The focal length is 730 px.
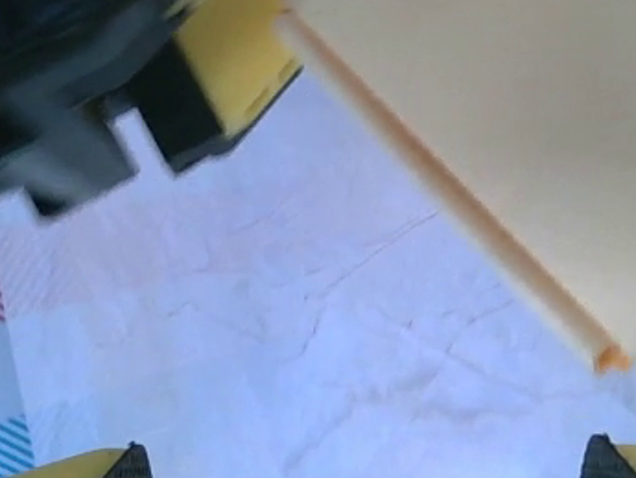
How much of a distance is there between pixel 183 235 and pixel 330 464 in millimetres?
118

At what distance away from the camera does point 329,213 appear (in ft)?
0.736

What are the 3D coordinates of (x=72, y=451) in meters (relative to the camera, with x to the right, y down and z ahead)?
(-0.169, 0.147, 0.516)

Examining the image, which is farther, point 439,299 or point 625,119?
point 439,299

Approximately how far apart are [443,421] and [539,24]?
0.126 m

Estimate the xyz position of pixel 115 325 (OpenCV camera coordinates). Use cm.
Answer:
(-11.0, 4.7, 40.1)

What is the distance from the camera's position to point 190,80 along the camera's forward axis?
0.165 m

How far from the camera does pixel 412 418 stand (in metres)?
0.209

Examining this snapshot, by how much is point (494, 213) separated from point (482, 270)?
0.215 ft

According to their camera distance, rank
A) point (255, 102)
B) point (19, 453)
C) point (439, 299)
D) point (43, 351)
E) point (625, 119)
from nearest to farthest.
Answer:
point (625, 119)
point (255, 102)
point (439, 299)
point (43, 351)
point (19, 453)

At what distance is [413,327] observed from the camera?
20.2 centimetres

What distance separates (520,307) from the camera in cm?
16.9

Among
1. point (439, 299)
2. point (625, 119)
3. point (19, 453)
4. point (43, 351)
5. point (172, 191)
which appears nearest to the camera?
point (625, 119)

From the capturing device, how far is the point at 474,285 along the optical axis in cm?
18.1

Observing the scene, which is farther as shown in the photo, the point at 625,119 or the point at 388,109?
the point at 388,109

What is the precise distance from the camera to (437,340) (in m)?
0.195

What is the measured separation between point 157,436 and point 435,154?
11.70 inches

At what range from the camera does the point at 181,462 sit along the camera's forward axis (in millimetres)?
356

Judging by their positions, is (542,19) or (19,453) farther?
(19,453)

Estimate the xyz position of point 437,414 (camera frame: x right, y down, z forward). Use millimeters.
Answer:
(33, 48, 200)

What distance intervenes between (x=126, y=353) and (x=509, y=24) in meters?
0.331

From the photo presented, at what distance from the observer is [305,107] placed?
0.225m
